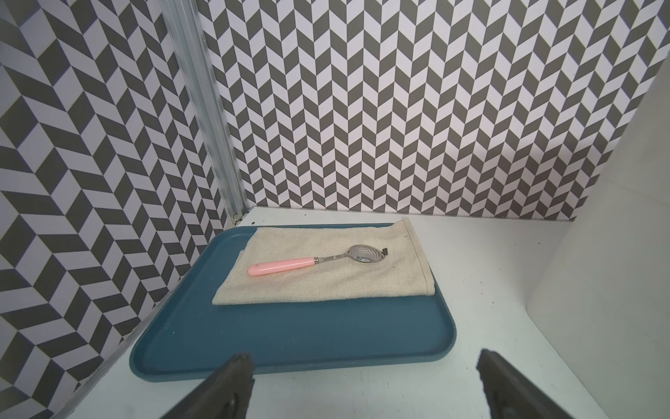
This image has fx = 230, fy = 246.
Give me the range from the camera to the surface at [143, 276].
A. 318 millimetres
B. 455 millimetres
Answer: A.
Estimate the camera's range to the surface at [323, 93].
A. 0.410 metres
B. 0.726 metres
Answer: A.
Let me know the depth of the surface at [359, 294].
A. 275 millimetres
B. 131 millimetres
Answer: A.
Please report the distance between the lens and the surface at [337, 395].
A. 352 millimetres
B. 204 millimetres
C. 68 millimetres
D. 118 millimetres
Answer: B.
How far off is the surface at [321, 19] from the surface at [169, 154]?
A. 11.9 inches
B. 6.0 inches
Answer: A.
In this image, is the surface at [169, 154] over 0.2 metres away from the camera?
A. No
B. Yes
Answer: B.
